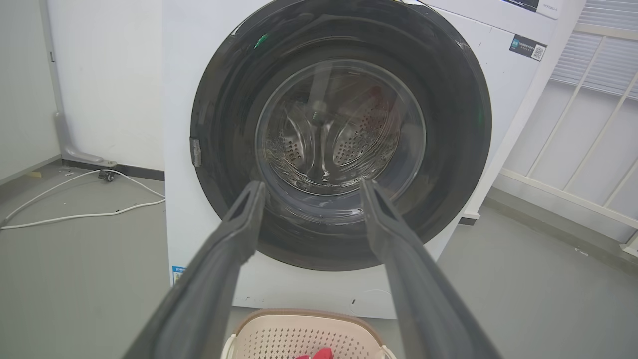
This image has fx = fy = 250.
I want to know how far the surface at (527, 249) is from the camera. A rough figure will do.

~120 centimeters

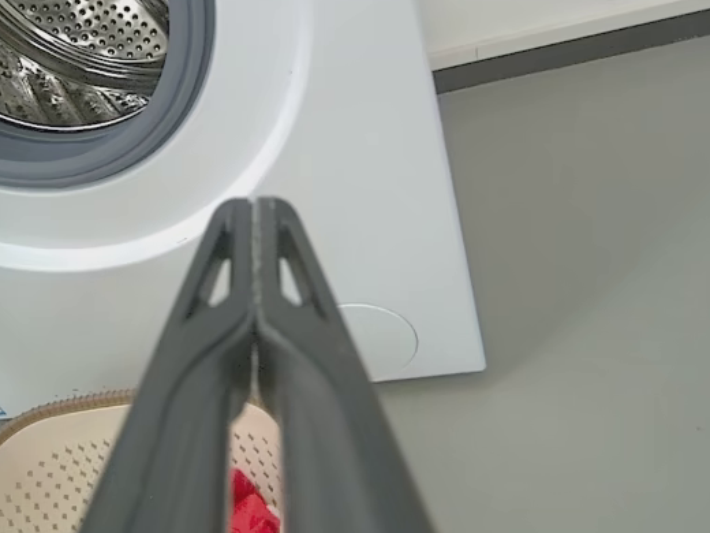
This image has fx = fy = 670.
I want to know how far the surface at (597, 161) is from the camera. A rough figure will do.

~93 centimeters

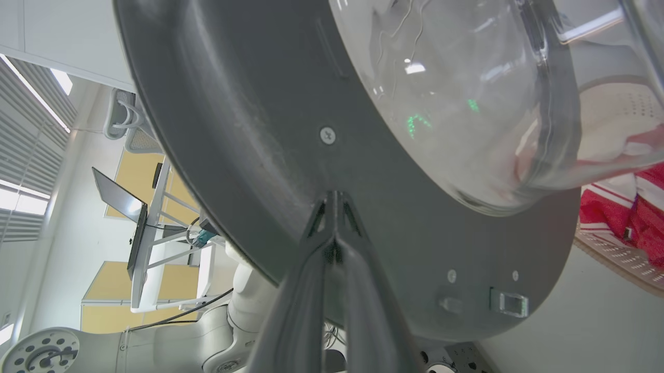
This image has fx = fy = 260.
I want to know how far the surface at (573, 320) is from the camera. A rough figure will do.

~46 centimeters

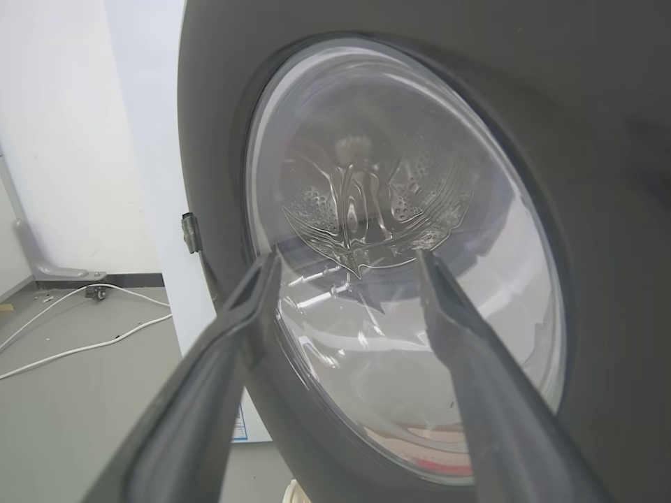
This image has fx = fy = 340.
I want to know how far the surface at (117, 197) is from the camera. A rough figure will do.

~103 centimeters

